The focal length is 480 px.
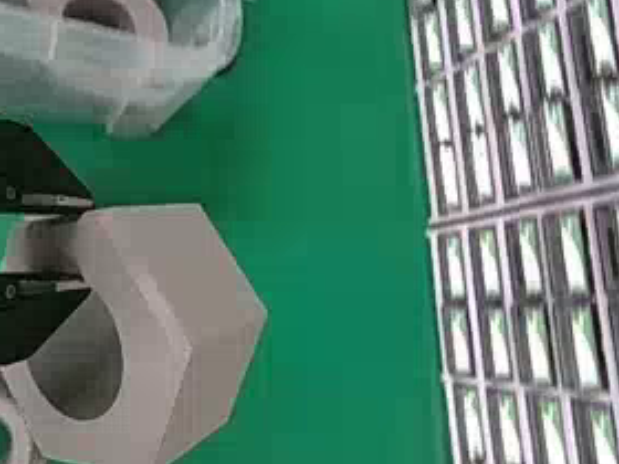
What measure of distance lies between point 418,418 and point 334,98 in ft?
1.151

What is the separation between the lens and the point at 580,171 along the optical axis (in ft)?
1.365

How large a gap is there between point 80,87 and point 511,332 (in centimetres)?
41.8

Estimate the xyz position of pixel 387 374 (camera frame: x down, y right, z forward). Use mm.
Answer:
(147, 80, 491)

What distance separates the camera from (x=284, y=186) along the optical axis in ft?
1.505

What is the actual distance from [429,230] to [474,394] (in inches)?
7.11

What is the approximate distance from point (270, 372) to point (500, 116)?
332mm

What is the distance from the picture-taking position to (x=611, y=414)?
388 millimetres

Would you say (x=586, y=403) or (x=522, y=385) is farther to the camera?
(x=522, y=385)

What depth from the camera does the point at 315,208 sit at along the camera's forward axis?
475mm

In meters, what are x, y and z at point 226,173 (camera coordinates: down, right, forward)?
(-0.052, -0.075, 0.427)

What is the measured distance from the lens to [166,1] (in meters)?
0.369

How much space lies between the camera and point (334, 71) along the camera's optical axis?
519 mm

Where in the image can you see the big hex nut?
(215, 314)

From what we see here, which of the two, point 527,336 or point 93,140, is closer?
point 93,140

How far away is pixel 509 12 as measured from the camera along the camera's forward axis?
478 mm

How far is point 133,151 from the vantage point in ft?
1.258

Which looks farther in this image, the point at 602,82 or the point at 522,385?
the point at 522,385
